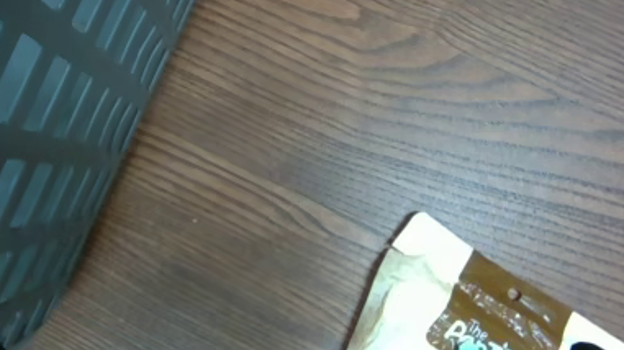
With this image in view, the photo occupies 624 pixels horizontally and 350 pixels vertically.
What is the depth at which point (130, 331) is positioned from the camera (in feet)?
1.06

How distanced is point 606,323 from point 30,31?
0.34 meters

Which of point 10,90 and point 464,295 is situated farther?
point 464,295

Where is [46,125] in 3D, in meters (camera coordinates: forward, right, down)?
(0.191, -0.099, -0.019)

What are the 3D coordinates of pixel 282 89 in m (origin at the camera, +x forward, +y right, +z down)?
(0.334, -0.019, -0.054)

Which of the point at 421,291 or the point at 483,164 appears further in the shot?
the point at 483,164

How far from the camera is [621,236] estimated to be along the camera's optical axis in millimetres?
332

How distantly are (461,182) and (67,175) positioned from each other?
22.4cm

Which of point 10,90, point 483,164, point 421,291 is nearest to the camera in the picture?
point 10,90

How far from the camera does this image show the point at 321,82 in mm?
334

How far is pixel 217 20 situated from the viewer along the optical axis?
13.20 inches

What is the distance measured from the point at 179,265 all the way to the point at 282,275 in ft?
0.21

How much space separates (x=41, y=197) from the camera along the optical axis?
8.38 inches

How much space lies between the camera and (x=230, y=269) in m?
0.33

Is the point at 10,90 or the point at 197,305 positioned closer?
the point at 10,90

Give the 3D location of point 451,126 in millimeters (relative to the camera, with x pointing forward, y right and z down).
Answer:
(334, 84, -29)

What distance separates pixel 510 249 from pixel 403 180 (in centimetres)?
7.6

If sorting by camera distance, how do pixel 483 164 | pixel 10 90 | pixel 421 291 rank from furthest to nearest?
pixel 483 164 → pixel 421 291 → pixel 10 90

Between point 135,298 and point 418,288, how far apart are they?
0.567 ft

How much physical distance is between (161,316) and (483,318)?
7.62 inches

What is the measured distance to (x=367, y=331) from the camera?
1.009ft

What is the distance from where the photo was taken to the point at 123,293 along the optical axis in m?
0.32

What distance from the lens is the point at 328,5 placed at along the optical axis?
13.28 inches
